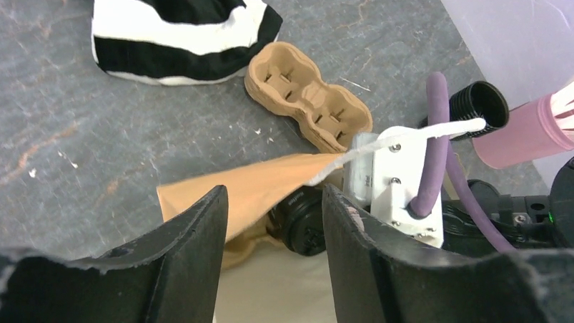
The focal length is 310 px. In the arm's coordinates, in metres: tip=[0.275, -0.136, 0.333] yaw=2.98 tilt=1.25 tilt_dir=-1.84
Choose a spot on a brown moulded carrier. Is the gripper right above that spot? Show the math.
Brown moulded carrier: at (287, 87)
Where the gripper would land: (209, 241)
Error right in the picture ≈ 0.108 m
Error up in the picture ≈ 0.248 m
Picture right, in the arm's axes = (cos(yaw), sin(yaw)) = (cos(2.98), sin(2.98)) = (-0.987, 0.161)
Picture up, in the arm's axes = (-sin(yaw), cos(yaw)) = (-0.161, -0.987)
Move = error right × picture right + error up × picture up = 0.108 × (-0.987, 0.161) + 0.248 × (-0.161, -0.987) = (-0.147, -0.227) m
New position = tip + move = (0.275, -0.136) + (-0.147, -0.227) = (0.128, -0.363) m
Length of the move = √((-0.147)² + (-0.227)²) = 0.270 m
Lined up (within 0.02 m)? 0.270 ≥ 0.02, so no
